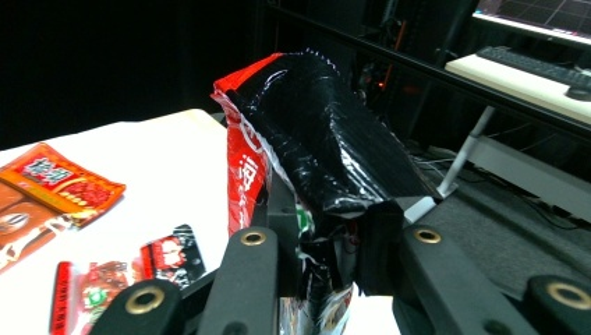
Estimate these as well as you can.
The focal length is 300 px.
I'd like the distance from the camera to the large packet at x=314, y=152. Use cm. ~8.2 cm
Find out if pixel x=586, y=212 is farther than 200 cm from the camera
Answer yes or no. No
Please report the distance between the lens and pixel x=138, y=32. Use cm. ~115.5 cm
